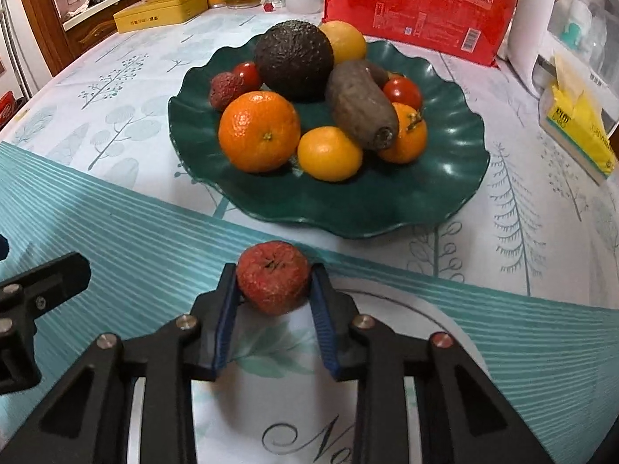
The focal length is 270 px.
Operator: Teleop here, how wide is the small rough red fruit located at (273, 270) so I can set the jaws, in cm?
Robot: 3.1 cm
